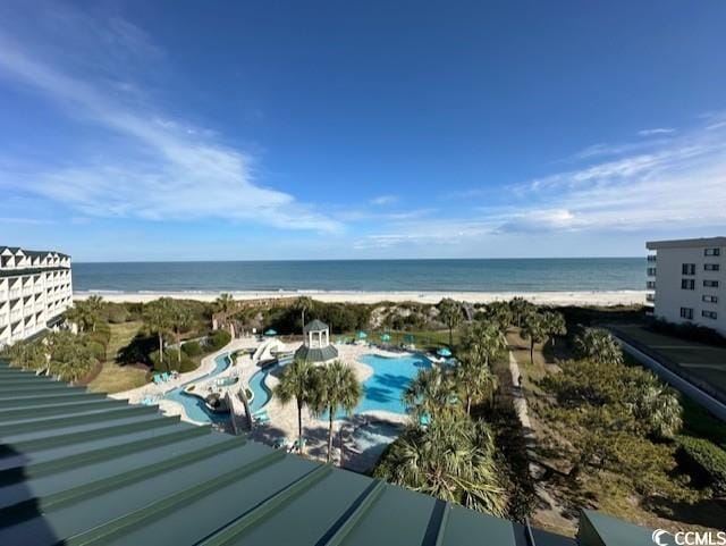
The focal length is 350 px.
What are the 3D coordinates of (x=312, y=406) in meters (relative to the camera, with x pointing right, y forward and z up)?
(-2.17, 14.98, -5.76)

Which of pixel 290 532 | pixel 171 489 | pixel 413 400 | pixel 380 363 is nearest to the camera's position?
pixel 290 532

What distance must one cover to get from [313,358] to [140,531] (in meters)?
24.7

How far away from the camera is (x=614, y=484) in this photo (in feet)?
41.6

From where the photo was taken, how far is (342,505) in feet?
10.1

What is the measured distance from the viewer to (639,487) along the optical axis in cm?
1263

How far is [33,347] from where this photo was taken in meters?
21.6

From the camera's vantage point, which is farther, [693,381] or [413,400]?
[693,381]

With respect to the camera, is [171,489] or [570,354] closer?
[171,489]

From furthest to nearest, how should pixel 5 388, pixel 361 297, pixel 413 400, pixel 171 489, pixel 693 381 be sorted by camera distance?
pixel 361 297 → pixel 693 381 → pixel 413 400 → pixel 5 388 → pixel 171 489

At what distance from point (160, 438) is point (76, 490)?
1.56 m

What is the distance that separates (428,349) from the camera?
33938 mm

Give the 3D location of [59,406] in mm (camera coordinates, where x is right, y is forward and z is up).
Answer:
(-5272, 6051, -2325)

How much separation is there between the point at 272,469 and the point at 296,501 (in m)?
0.77

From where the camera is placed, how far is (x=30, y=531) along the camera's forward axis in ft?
8.23

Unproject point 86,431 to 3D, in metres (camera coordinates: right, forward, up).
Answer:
(-3.75, 4.73, -2.16)

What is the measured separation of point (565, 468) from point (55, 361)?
2830cm

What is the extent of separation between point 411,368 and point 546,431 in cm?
1474

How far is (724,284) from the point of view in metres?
32.4

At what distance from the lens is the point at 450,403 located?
15.7 m

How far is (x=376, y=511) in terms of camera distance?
3.03 m

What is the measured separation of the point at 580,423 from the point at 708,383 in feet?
51.6

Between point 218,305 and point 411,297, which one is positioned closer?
point 218,305
